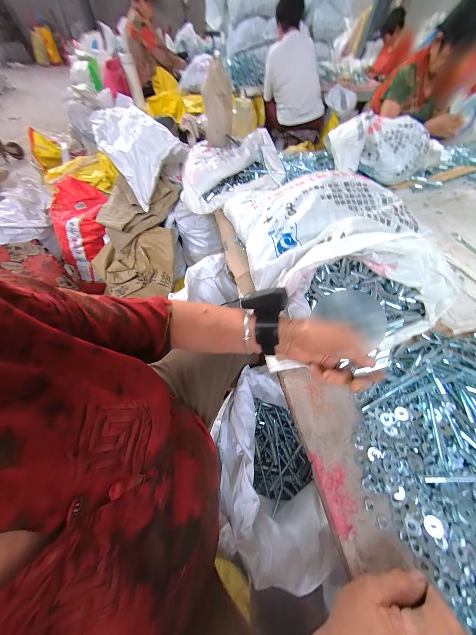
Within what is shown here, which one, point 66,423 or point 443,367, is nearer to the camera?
point 66,423

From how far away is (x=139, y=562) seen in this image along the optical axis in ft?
0.580

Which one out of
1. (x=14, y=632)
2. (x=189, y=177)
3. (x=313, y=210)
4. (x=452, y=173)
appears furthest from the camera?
(x=452, y=173)

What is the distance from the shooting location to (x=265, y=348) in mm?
326

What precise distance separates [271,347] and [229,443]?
0.951ft

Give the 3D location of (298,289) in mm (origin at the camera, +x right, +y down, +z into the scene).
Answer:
(117, -53, 392)

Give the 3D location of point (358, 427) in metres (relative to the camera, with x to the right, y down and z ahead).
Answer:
(0.196, 0.178, 0.331)

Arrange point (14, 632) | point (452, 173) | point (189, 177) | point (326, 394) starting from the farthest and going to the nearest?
point (452, 173) → point (189, 177) → point (326, 394) → point (14, 632)

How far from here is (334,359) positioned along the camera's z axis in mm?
295

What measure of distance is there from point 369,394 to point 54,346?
17.44 inches

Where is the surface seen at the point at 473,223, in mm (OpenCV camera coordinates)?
(811, -324, 701)

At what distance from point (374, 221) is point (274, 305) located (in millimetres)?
315

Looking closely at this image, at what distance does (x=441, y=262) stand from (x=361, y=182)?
0.266 meters

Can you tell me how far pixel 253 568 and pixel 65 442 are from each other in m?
0.374

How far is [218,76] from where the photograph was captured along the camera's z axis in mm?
631

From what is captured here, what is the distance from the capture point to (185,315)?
1.069ft

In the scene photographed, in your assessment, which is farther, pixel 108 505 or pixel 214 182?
pixel 214 182

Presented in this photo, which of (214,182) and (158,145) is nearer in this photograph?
(214,182)

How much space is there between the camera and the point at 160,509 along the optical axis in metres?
0.211

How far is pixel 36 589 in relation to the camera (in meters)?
0.124

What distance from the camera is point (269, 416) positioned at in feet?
1.939

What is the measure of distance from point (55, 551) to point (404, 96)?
2124 mm

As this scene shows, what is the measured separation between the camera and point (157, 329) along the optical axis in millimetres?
294
